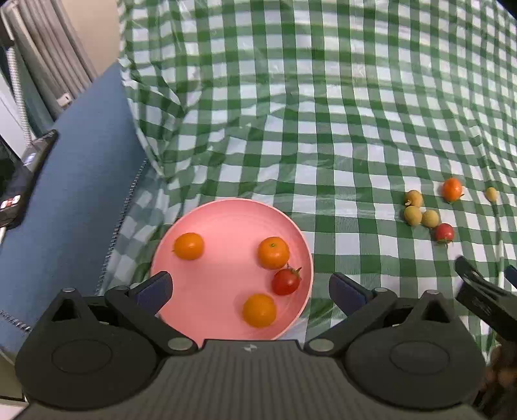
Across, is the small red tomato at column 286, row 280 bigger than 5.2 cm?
No

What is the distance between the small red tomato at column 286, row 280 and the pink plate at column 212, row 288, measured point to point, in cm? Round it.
That's roughly 9 cm.

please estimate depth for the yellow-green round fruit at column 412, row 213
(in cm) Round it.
I'd say 29 cm.

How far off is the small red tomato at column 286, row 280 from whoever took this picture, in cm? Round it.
Somewhere near 26 cm.

